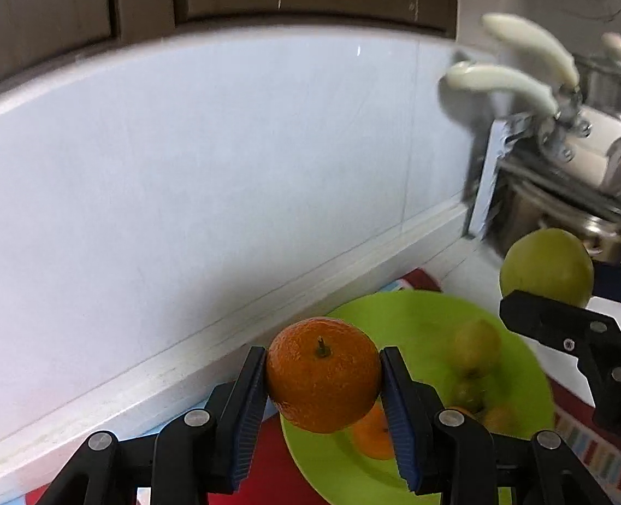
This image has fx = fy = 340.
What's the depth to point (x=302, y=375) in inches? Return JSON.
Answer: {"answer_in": 3.6}
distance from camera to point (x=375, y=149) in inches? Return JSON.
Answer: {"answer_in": 10.4}
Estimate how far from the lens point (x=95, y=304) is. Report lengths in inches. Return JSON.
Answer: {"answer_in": 6.6}
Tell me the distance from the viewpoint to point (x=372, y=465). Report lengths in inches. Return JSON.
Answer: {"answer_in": 7.7}
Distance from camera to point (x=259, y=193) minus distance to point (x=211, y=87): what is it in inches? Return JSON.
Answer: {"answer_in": 2.2}
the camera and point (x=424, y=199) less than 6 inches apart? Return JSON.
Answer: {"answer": false}
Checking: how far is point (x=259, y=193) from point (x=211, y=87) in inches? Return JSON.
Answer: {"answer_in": 3.1}
